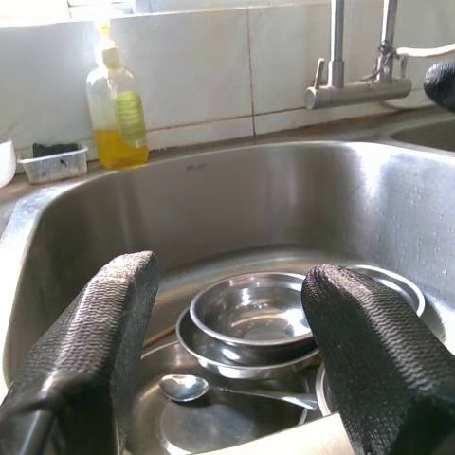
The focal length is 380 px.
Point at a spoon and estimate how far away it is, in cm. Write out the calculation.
Pixel: (187, 387)
Endpoints: (159, 387), (315, 395)
Size in the image = sqrt((315 - 159)**2 + (395 - 387)**2) = 156 px
Real size ~ 15.2 cm
Distance from the camera = focal length * real size / size in the image = 380 * 15.2 / 156 = 37.0 cm
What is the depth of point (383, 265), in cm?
52.5
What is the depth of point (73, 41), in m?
0.513
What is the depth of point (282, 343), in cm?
35.8
